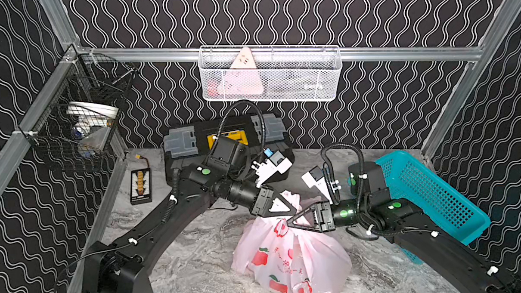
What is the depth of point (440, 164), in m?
1.194
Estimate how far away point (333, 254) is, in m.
0.803
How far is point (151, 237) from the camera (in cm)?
49.1
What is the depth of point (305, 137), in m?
1.227
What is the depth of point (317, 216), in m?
0.682
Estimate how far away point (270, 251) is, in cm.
77.2
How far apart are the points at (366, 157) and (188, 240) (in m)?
0.721
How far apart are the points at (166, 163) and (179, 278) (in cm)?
34.3
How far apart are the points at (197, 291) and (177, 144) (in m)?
0.445
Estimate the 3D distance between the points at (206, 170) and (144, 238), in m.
0.179
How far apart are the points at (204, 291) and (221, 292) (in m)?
0.047
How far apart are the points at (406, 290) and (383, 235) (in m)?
0.388
